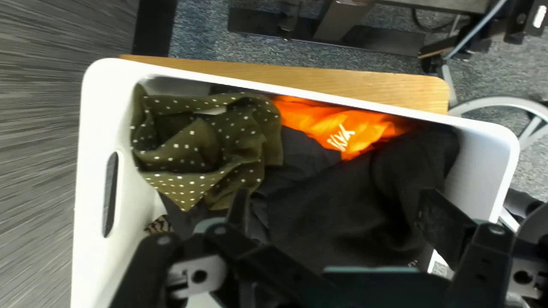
Q1. Which is the more faraway one, the black fabric head sock at x=338, y=214 or the light wooden board at x=342, y=84?
A1. light wooden board

Q2. Does the spot at pixel x=436, y=219 lie farther from the camera than the spot at pixel x=307, y=158?
A2. no

Q3. how far away is the light wooden board at x=342, y=84 from the spot at pixel x=336, y=178
[mm] A rough figure will do. Number only.
A3. 139

